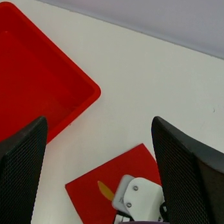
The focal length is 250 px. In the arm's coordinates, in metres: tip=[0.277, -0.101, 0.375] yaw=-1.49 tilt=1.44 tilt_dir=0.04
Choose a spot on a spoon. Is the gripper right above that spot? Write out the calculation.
Spoon: at (104, 190)
Spot straight below the gripper: (33, 208)
Error right in the picture ≈ 0.127 m
Error up in the picture ≈ 0.036 m
Picture right, in the arm's axes = (cos(yaw), sin(yaw)) = (cos(-1.49), sin(-1.49)) = (0.081, -0.997)
Picture up, in the arm's axes = (-sin(yaw), cos(yaw)) = (0.997, 0.081)
Move = error right × picture right + error up × picture up = 0.127 × (0.081, -0.997) + 0.036 × (0.997, 0.081) = (0.046, -0.124) m
Goal = tip + move = (0.277, -0.101) + (0.046, -0.124) = (0.323, -0.225) m
Distance to move = √(0.046² + (-0.124)²) = 0.132 m
Lined up (within 0.02 m)? 0.132 ≥ 0.02, so no
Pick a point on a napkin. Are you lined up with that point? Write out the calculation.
Napkin: at (87, 202)
Spot straight below the gripper: (33, 208)
Error right in the picture ≈ 0.096 m
Error up in the picture ≈ 0.013 m
Picture right, in the arm's axes = (cos(yaw), sin(yaw)) = (cos(-1.49), sin(-1.49)) = (0.081, -0.997)
Picture up, in the arm's axes = (-sin(yaw), cos(yaw)) = (0.997, 0.081)
Move = error right × picture right + error up × picture up = 0.096 × (0.081, -0.997) + 0.013 × (0.997, 0.081) = (0.021, -0.095) m
Goal = tip + move = (0.277, -0.101) + (0.021, -0.095) = (0.298, -0.196) m
Distance to move = √(0.021² + (-0.095)²) = 0.097 m
Lined up (within 0.02 m)? 0.097 ≥ 0.02, so no
